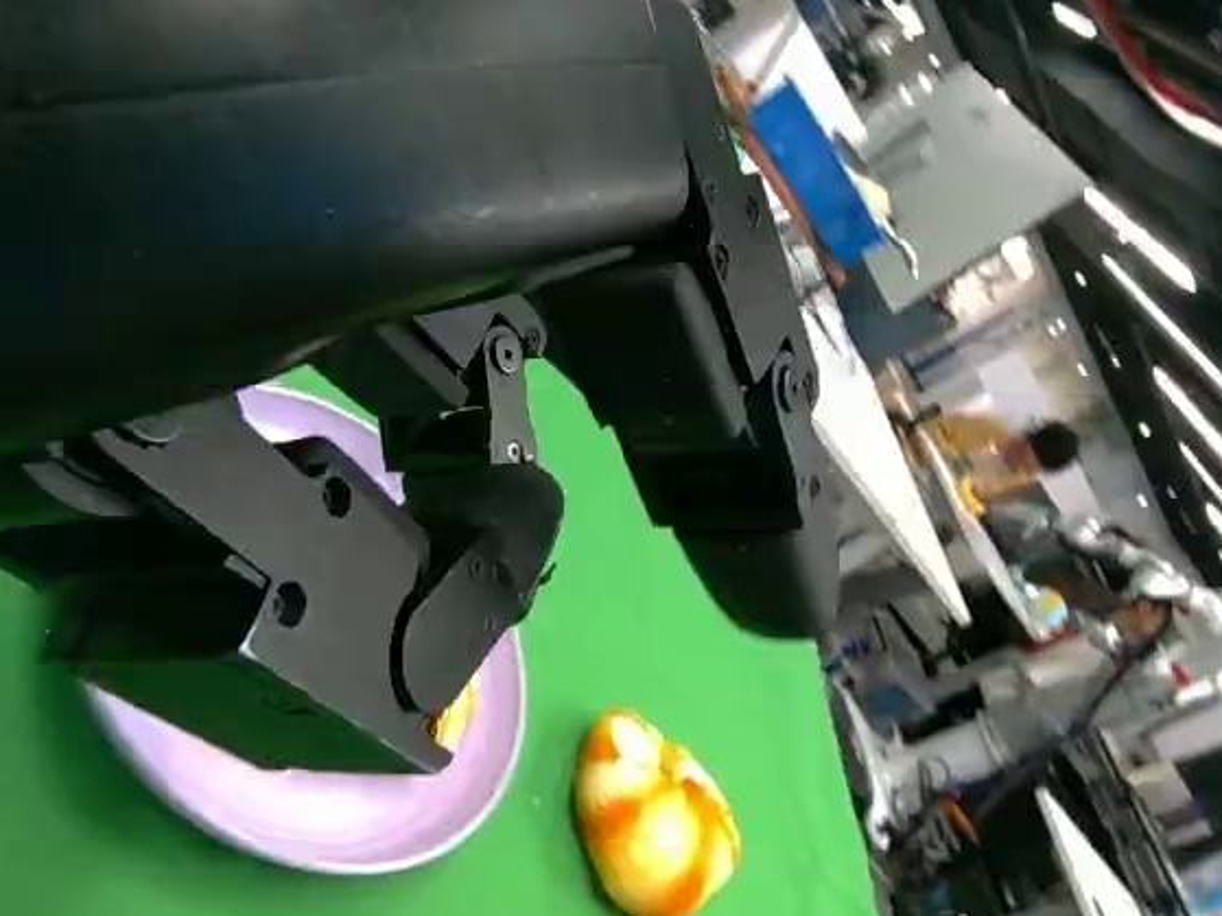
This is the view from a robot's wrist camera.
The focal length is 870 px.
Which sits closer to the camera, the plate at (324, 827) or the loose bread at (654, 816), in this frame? plate
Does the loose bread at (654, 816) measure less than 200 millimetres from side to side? yes
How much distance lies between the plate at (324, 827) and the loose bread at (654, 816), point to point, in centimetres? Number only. 16.3
